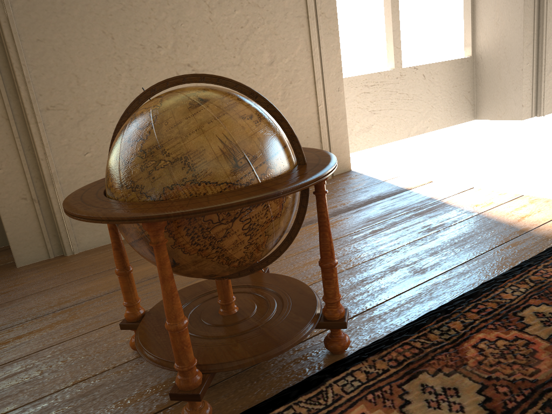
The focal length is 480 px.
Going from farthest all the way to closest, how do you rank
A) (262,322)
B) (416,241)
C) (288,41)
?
1. (288,41)
2. (416,241)
3. (262,322)

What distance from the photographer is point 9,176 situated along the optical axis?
4205 millimetres

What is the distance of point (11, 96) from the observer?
13.5 feet

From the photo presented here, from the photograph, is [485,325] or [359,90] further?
[359,90]

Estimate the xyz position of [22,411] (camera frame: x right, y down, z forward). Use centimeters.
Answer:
(-123, 95, 232)

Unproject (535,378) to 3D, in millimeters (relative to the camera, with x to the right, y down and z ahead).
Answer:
(1097, 685, 2019)

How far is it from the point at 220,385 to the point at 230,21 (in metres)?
3.87

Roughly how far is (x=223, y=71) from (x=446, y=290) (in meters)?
3.29

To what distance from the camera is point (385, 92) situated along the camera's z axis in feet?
24.9

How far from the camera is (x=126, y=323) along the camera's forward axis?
8.54 feet

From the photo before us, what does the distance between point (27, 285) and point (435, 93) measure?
6955mm

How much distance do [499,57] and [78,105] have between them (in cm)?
704

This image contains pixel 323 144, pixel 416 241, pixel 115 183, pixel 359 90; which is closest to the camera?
pixel 115 183

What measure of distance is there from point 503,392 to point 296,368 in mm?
922

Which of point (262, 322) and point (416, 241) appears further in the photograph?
point (416, 241)

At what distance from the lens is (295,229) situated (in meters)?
2.28

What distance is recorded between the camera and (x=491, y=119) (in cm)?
864

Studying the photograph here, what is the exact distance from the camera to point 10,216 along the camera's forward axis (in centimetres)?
427

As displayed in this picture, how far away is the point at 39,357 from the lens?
9.16ft

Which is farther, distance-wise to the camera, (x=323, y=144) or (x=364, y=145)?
(x=364, y=145)

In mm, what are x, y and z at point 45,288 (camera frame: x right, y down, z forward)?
(-1836, 573, 3799)

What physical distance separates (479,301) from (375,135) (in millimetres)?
5307

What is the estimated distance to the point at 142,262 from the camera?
406cm
